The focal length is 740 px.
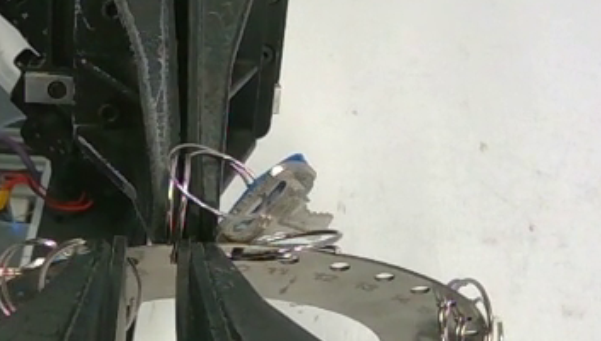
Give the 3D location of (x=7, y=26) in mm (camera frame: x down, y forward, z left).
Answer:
(-84, 405, 169)

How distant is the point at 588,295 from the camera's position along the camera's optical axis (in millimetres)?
532

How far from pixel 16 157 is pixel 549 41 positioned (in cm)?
44.0

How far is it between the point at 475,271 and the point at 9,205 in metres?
0.34

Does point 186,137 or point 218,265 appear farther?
point 186,137

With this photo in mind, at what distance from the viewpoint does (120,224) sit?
525 mm

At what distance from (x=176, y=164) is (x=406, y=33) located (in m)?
0.52

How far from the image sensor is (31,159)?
0.54 m

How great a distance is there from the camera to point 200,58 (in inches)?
6.55

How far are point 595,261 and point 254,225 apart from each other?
1.455ft

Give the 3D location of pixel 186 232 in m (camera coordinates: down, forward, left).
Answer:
(0.013, 0.154, 0.024)

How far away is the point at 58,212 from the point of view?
0.52m

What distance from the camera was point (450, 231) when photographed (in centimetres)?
55.1

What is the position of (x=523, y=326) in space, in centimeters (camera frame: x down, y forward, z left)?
(10.2, 51.6, -14.2)

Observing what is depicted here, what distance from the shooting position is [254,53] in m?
0.21

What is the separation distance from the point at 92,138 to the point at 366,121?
0.41 metres

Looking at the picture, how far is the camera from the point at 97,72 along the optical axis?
0.657 feet

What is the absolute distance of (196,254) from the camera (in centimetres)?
13.3

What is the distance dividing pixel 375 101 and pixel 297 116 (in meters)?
0.06
